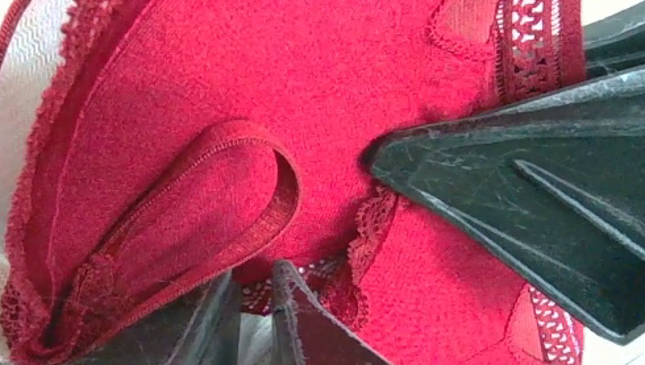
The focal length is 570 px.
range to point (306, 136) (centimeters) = 14.2
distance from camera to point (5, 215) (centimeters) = 11.1
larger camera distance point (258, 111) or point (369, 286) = point (369, 286)
